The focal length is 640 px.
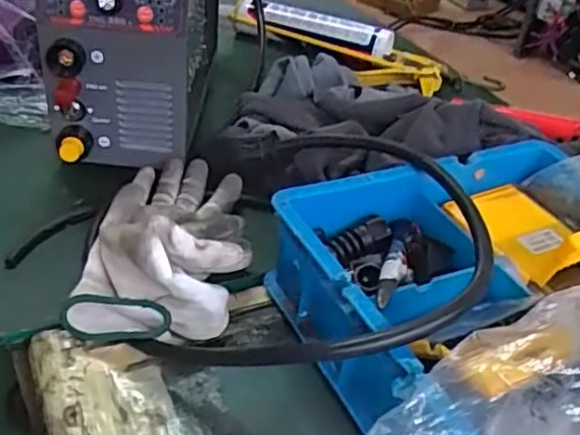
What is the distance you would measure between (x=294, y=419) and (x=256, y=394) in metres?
0.030

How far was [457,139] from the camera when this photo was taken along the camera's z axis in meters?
0.564

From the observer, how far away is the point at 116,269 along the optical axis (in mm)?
466

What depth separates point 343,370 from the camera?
0.420m

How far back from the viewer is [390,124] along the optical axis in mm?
614

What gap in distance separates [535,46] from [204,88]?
1.337m

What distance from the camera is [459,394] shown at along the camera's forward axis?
327mm

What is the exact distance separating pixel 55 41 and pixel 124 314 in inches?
9.58

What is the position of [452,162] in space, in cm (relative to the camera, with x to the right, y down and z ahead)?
(13.2, -4.5, 53.0)

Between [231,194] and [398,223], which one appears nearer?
[398,223]

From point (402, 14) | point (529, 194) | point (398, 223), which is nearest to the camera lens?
point (398, 223)

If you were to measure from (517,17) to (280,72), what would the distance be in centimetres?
147.6

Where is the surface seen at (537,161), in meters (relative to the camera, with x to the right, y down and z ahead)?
(0.215, -0.049, 0.572)

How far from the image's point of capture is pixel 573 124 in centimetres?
71.8

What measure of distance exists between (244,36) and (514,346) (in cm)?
69.1

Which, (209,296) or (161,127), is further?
(161,127)

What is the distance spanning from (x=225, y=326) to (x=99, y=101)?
9.38 inches

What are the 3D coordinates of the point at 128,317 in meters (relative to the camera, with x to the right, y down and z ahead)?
(-0.112, 0.069, 0.435)

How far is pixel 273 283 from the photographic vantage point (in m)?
0.503

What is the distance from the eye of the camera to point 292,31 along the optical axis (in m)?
0.887

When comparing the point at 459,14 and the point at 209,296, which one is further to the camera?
the point at 459,14

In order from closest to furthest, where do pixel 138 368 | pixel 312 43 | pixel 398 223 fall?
pixel 138 368
pixel 398 223
pixel 312 43

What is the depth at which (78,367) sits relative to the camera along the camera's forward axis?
0.415 m
